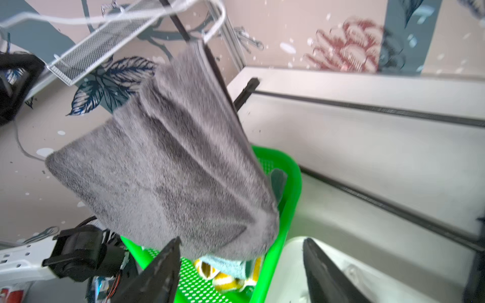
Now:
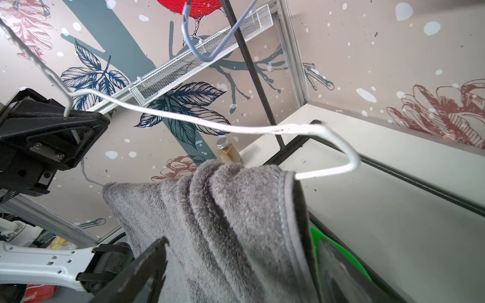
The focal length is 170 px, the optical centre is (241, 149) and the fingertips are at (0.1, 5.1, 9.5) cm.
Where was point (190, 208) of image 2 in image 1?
[144, 113]
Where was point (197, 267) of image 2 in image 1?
[161, 166]
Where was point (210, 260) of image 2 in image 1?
[171, 146]
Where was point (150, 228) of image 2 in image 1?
[111, 174]
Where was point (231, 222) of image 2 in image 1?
[176, 97]
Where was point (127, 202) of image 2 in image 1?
[81, 153]
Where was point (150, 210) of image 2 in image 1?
[108, 146]
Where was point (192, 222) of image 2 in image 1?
[148, 122]
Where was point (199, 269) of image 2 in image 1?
[163, 166]
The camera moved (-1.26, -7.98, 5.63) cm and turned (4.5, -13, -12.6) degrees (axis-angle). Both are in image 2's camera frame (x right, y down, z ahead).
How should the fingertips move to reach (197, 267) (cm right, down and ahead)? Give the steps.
Same point in image 1: (161, 166)
Lens distortion: small
With the camera's turn undone = (161, 166) rotated by (-4.5, 13, 12.6) degrees = (201, 165)
Disparity in y = 165 − 267 = -102 px
Pixels from centre = 165 − 149 = 16 px
Depth = (focal length × move down − pixels from centre × move ahead) ÷ disparity = (170 × (-7.98) − 16 × 5.63) ÷ (-102) = (-1356.6 − 90.08) ÷ (-102) = -1446.68 ÷ (-102) = 14.2 cm
Right of the camera ≈ -3.7 cm
Down from the camera ≈ 9.2 cm
Offset = (right, down, depth) − fingertips = (-3.7, 9.2, 14.2) − (0.1, 5.1, 9.5) = (-3.8, 4.1, 4.7) cm
Between the fingers? no
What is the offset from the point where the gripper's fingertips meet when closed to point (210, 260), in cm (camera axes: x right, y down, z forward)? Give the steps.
Same point in image 1: (171, 146)
Lens distortion: small
With the camera's turn undone = (171, 146) rotated by (-4.5, 13, 12.6) degrees = (213, 149)
Disparity in y = 149 − 260 = -111 px
Pixels from centre = 149 − 149 = 0 px
Depth = (focal length × move down − pixels from centre × move ahead) ÷ disparity = (170 × (-7.98) − 0 × 5.63) ÷ (-111) = (-1356.6 − 0) ÷ (-111) = -1356.6 ÷ (-111) = 12.2 cm
Right of the camera ≈ -2.2 cm
Down from the camera ≈ 7.4 cm
Offset = (right, down, depth) − fingertips = (-2.2, 7.4, 12.2) − (0.1, 5.1, 9.5) = (-2.3, 2.3, 2.7) cm
Between the fingers? no
